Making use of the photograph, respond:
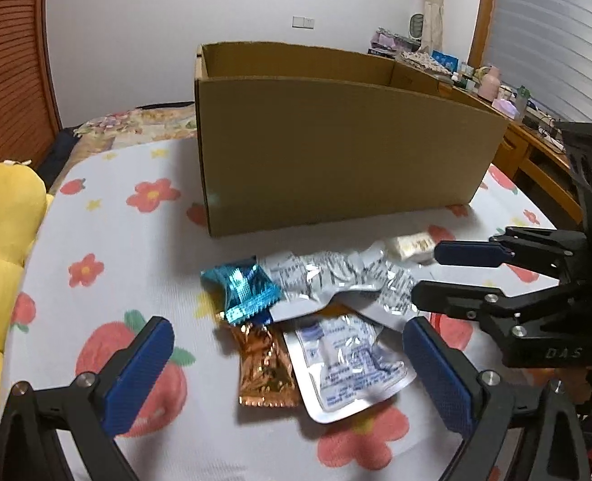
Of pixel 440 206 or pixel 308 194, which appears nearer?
pixel 308 194

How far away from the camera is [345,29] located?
5.579ft

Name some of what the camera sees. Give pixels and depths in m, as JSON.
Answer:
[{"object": "open cardboard box", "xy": [339, 152], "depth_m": 0.187}, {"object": "copper foil packet", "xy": [266, 369], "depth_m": 0.130}, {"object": "small silver pouch", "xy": [347, 364], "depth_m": 0.136}, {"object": "cluttered wooden desk", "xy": [512, 151], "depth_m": 1.030}, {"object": "pale wrapped snack", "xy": [411, 246], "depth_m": 0.211}, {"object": "blue foil packet", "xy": [243, 290], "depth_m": 0.151}]

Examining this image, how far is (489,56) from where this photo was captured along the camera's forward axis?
4.167 ft

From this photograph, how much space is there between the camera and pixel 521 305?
3.90 inches

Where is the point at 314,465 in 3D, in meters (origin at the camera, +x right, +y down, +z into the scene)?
(0.010, 0.115, 0.108)

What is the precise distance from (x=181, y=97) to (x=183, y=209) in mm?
1931

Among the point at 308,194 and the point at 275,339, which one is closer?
the point at 275,339

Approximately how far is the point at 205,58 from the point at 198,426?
0.38 metres

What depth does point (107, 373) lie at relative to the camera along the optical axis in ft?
0.21

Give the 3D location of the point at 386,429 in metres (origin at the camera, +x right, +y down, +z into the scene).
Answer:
(0.051, 0.106, 0.124)

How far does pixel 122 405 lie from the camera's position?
0.06m

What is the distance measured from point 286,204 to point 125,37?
1.99 metres

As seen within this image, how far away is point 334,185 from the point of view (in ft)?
0.69

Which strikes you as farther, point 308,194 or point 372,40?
point 372,40

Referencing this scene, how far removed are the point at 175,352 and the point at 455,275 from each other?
0.22 meters

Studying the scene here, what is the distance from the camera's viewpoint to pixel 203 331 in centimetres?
15.7

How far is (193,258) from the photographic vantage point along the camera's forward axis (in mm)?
196
